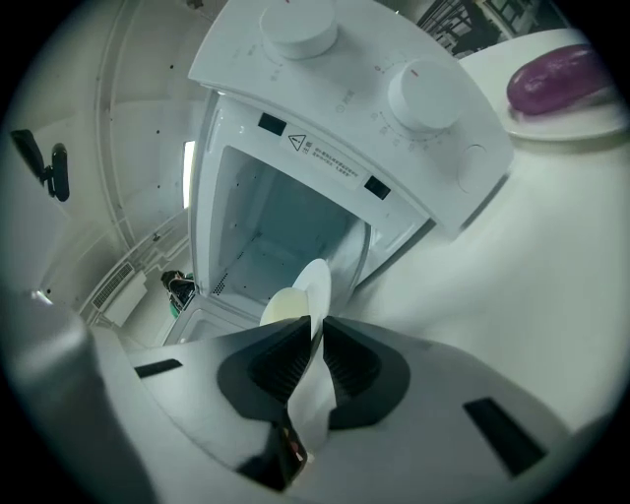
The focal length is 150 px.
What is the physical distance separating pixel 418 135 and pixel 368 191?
0.061 meters

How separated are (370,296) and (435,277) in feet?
0.299

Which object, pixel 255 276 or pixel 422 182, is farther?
pixel 255 276

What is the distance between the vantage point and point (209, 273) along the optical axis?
0.708ft

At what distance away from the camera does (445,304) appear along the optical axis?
3.85 inches

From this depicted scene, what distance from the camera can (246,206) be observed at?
319mm

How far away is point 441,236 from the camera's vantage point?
5.03 inches

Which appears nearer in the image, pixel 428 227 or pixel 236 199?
pixel 428 227

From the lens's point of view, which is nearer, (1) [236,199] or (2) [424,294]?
(2) [424,294]

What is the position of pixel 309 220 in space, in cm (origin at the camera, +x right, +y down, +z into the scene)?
(-2.1, -7.1, 42.1)

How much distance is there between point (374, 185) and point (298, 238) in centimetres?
35.6

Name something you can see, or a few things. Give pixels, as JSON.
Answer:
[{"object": "control knobs", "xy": [425, 93]}]

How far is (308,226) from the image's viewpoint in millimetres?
433

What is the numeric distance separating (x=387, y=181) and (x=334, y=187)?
1.77 inches

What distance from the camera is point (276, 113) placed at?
0.087 metres

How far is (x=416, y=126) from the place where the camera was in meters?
0.061

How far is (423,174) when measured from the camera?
79 mm

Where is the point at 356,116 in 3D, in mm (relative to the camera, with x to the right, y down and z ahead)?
(23, -73, 67)
